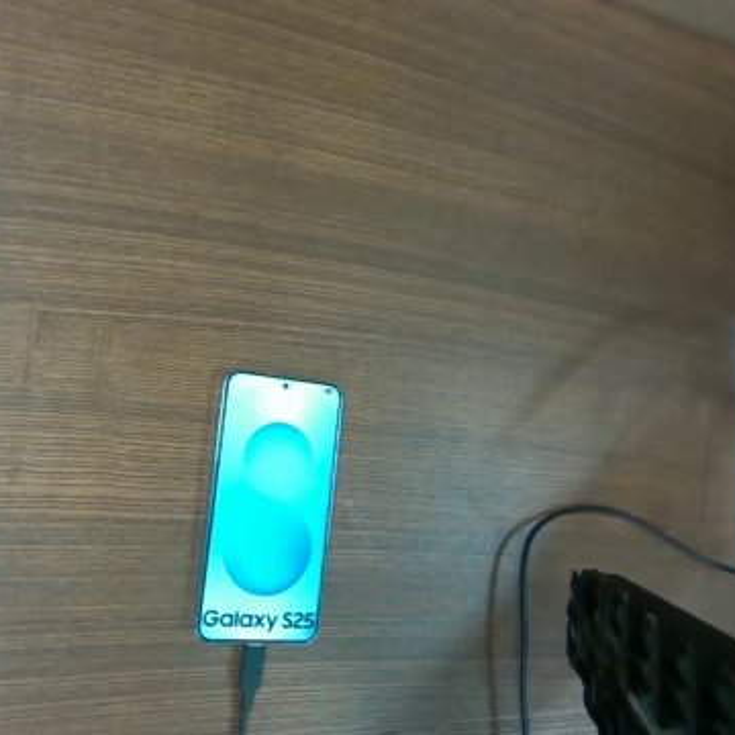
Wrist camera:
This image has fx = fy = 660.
What is the longest measurement of the phone at (282, 411), in millimetres? Roughly is fine. about 143 mm
Does the phone at (282, 411) stretch wider than 38 mm? (Y/N) Y
At what distance from the camera does the phone at (282, 411) appear, in millimetres? Roughly is fine. about 372 mm
